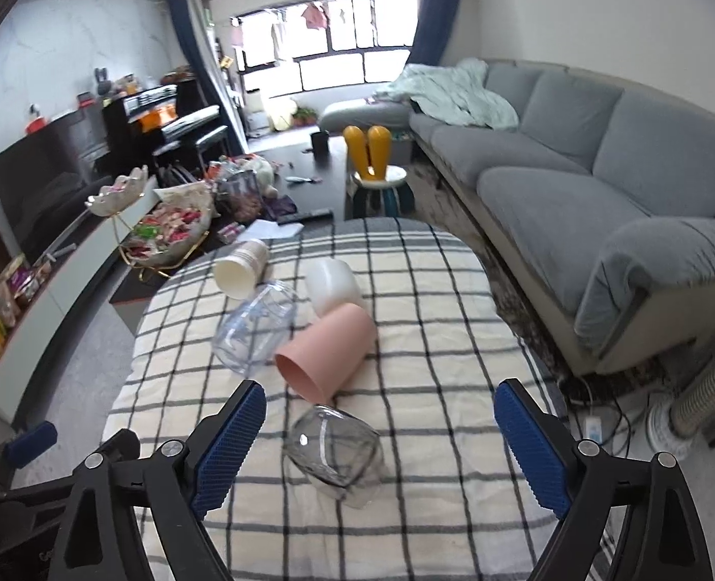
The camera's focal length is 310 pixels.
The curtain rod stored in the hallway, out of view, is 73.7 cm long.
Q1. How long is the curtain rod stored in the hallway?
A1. The curtain rod in the hallway is 73.7 cm long.

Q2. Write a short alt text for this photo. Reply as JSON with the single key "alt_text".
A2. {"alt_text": "Several cups lying on a checked cloth in a living room, seen between two gripper fingers"}

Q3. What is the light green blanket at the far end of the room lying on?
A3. The grey sofa

Q4. How much more distant from the viewpoint is the grey sofa at column 603, row 202 than the pink cup at column 324, row 357? Answer in a sentence.
A4. In this image, the grey sofa at column 603, row 202 is behind the pink cup at column 324, row 357 by roughly 46.7 cm.

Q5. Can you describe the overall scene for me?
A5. This is a living room with a long sofa on the right, a bright window at the back and a low cabinet on the left. In the foreground, a group of cups lies on a table covered with a checked cloth. Dark gripper fingers with blue pads reach in from the bottom of the view.

